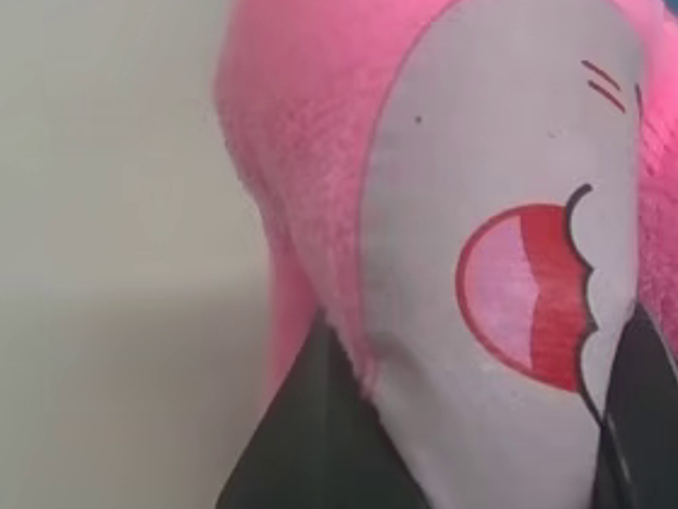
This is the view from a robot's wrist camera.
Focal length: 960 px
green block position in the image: Green block not visible
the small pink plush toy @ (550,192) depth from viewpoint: 65 mm
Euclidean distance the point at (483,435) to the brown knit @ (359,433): No brown knit in this image
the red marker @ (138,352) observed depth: Not in this picture
